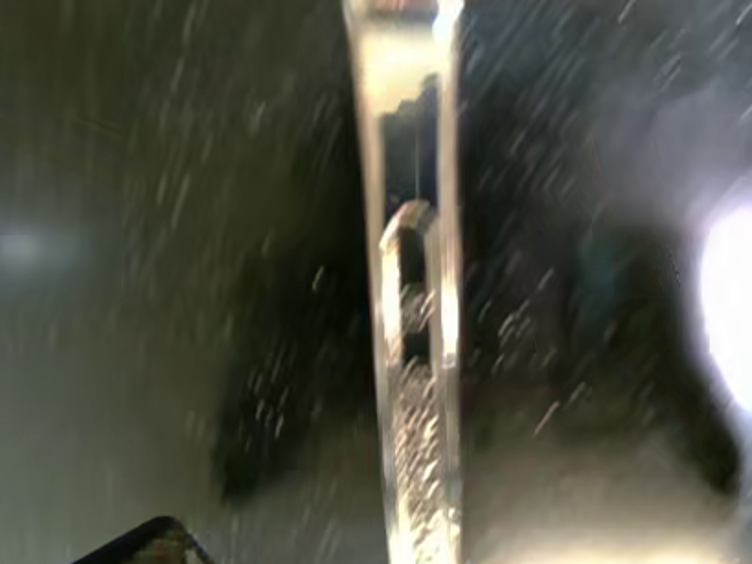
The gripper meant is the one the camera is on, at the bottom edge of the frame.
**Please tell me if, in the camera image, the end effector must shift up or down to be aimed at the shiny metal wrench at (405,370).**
Up

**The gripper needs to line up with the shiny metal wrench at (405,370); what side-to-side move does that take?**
Left: 0.010 m

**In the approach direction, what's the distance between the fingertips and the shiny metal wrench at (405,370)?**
0.012 m

